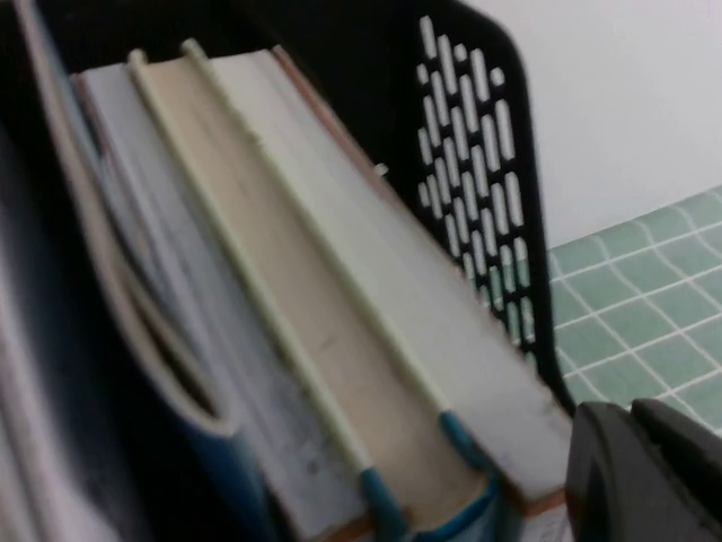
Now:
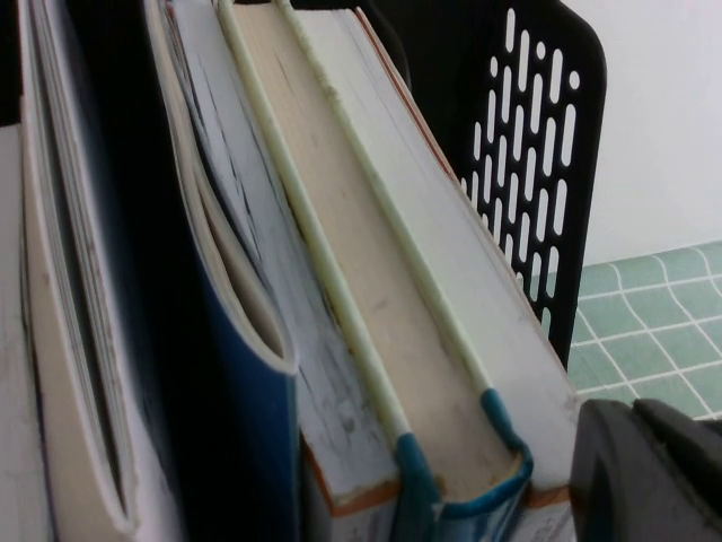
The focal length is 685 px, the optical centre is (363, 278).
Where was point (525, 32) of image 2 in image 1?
[444, 37]
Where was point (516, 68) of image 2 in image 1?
[442, 72]
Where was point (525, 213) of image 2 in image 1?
[485, 209]
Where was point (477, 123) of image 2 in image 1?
[421, 129]
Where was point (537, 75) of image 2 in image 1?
[464, 76]
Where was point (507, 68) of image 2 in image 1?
[435, 73]
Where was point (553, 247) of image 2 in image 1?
[518, 238]
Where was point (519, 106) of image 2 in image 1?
[456, 108]
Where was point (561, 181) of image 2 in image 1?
[510, 173]
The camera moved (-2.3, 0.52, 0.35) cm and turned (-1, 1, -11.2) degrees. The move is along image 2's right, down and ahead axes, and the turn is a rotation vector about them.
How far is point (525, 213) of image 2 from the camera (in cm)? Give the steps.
Same point in image 1: (485, 209)
Lens distortion: small
With the camera's turn undone = (485, 209) rotated by (1, -1, 11.2) degrees = (485, 221)
Disparity in x = 485 - 525 = -40 px
Pixels from centre = 485 - 363 = 122 px
Depth = (focal length * move right - pixels from centre * move ahead) / disparity = (685 * (-2.3) - 122 * 0.35) / (-40) = (-1575.5 - 42.7) / (-40) = -1618.2 / (-40) = 40.5 cm
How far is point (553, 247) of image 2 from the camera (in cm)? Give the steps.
Same point in image 1: (518, 238)
Lens distortion: small
With the camera's turn undone = (518, 238) rotated by (1, -1, 11.2) degrees = (512, 256)
Disparity in x = 512 - 553 = -41 px
Pixels from centre = 512 - 363 = 149 px
Depth = (focal length * move right - pixels from centre * move ahead) / disparity = (685 * (-2.3) - 149 * 0.35) / (-41) = (-1575.5 - 52.15) / (-41) = -1627.65 / (-41) = 39.7 cm
